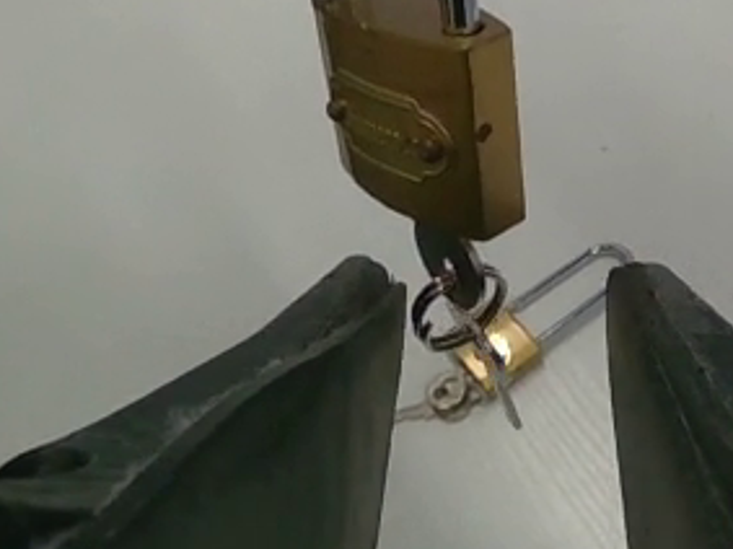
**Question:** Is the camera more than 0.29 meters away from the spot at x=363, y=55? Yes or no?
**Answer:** no

